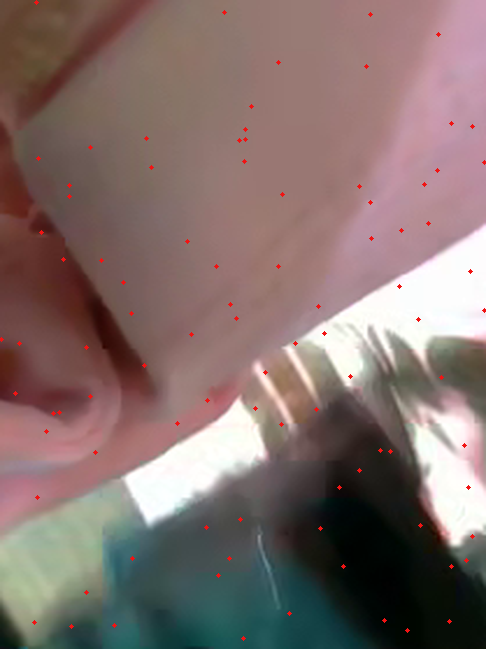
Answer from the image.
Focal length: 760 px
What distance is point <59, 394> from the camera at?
3.3 inches
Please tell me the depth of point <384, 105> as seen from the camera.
3.0 inches
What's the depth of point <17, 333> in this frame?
3.2 inches
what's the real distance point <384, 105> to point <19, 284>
1.7 inches
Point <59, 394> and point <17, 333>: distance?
0.3 inches
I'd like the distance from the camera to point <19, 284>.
3.3 inches
